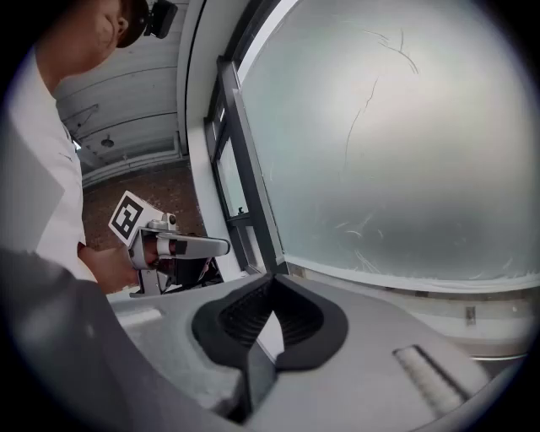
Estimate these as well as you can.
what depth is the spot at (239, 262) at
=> 1522 millimetres
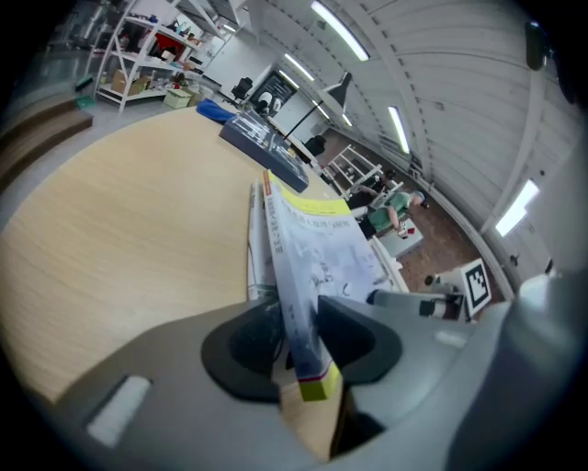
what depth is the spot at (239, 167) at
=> 231 millimetres
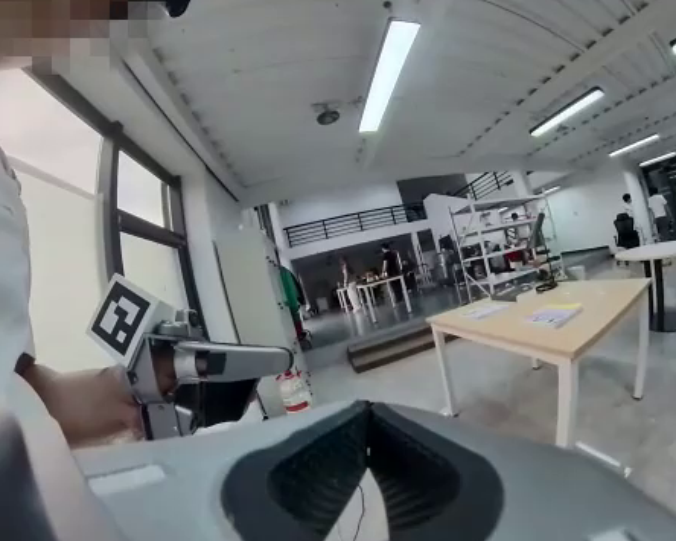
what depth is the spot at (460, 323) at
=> 1082 millimetres
